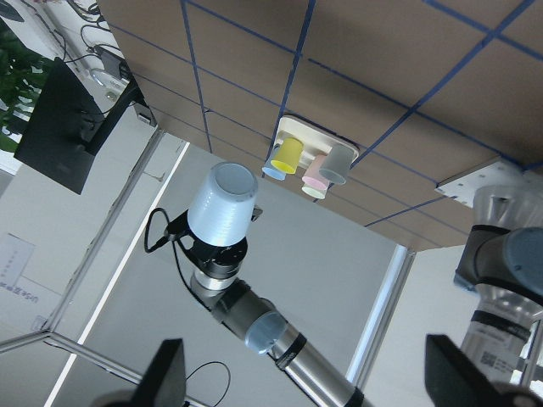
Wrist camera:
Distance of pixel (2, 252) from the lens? 2.44 meters
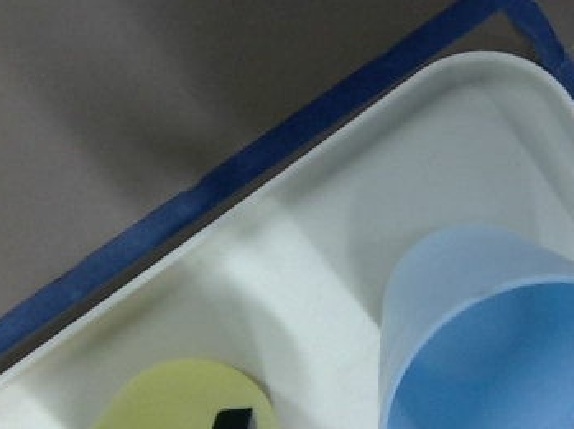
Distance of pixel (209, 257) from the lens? 0.25 meters
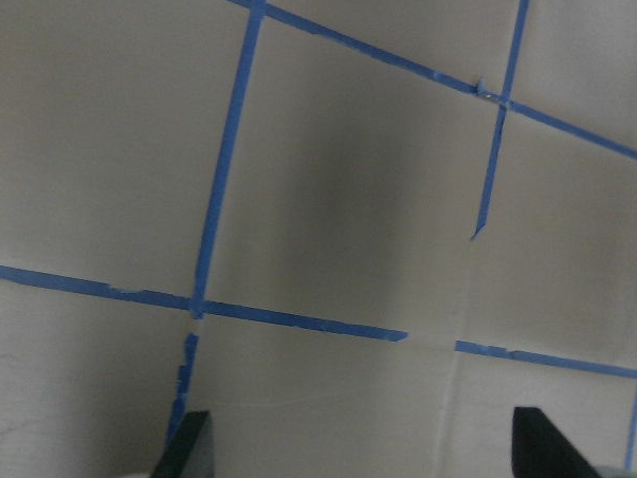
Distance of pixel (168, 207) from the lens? 0.37 meters
